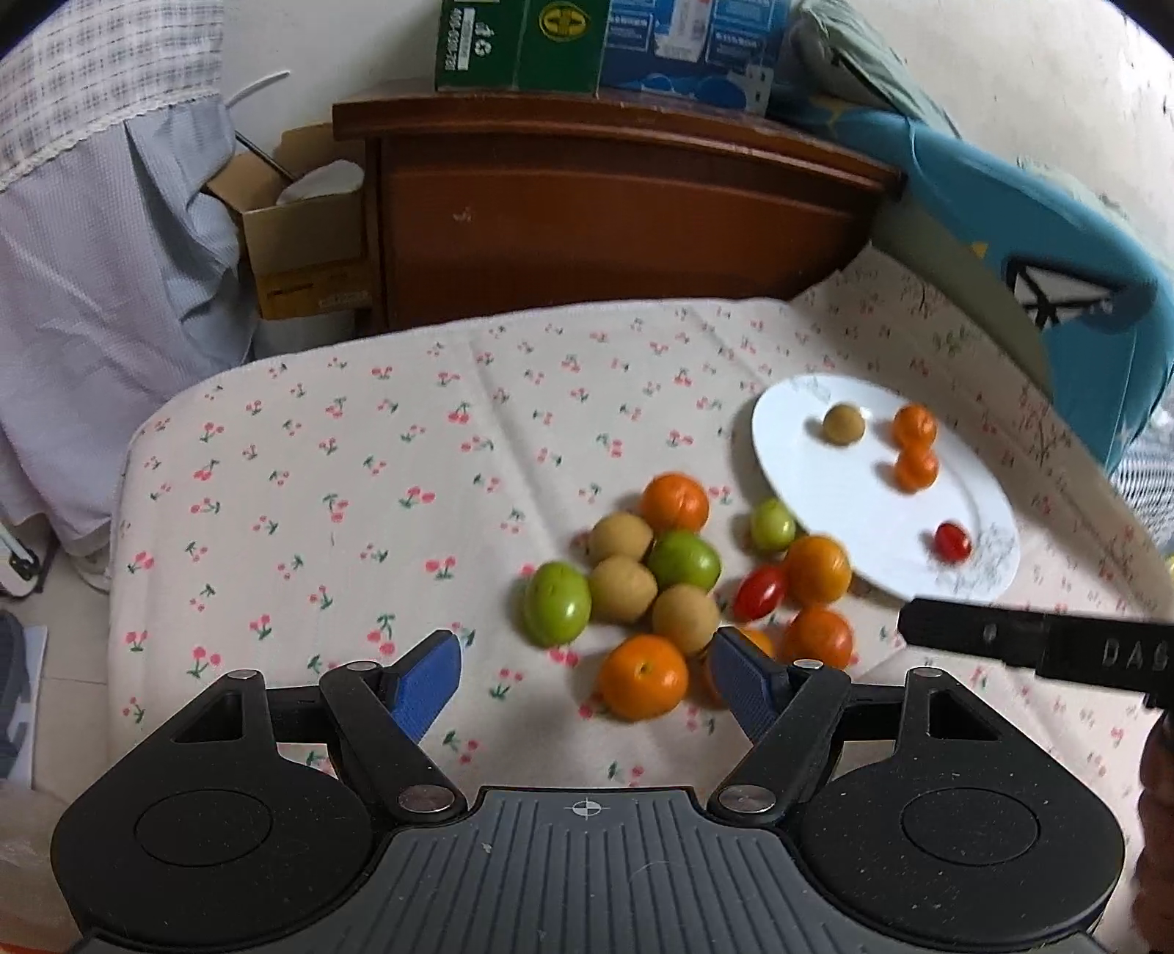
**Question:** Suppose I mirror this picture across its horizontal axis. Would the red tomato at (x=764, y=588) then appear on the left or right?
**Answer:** right

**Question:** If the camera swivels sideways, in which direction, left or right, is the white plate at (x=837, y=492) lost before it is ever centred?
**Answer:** left

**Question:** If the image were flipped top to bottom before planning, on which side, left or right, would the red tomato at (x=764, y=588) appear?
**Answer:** right

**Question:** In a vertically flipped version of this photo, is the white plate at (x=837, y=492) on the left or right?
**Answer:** right

